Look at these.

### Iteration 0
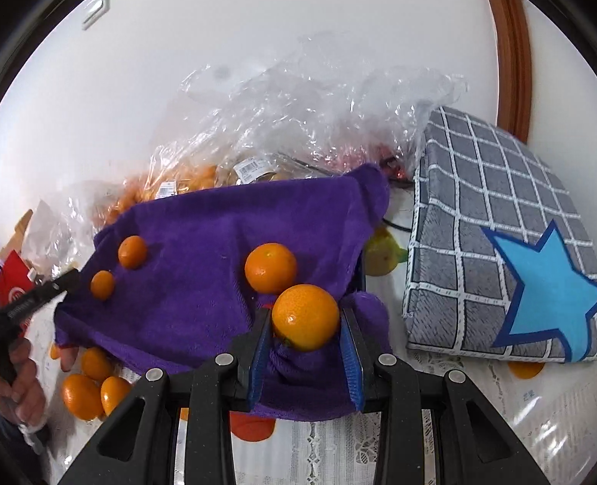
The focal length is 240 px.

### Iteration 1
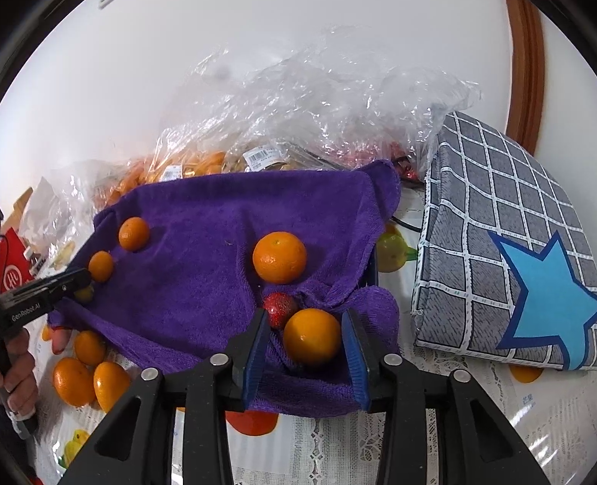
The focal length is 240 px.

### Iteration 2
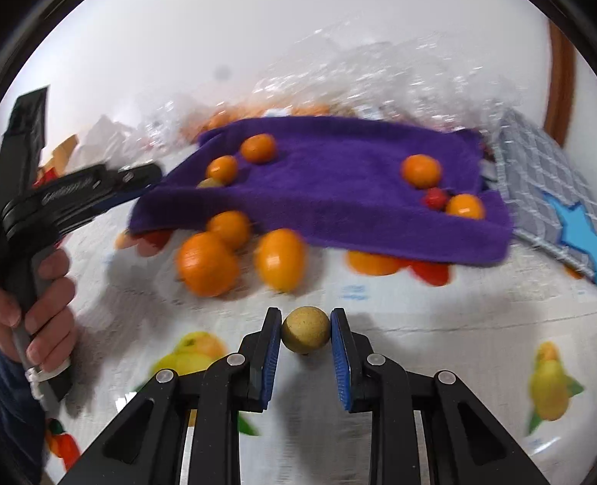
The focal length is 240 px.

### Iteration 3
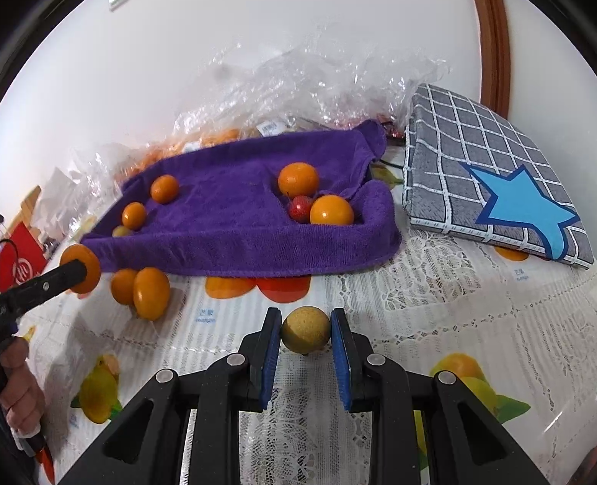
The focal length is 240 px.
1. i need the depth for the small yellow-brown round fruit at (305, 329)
10.6 centimetres
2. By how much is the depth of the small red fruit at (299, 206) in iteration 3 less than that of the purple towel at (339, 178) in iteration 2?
4.2 centimetres
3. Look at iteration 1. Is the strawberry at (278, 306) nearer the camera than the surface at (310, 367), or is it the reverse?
the surface at (310, 367)
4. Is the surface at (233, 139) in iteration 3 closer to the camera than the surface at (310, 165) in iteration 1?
nope
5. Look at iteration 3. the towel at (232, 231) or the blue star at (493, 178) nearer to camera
the towel
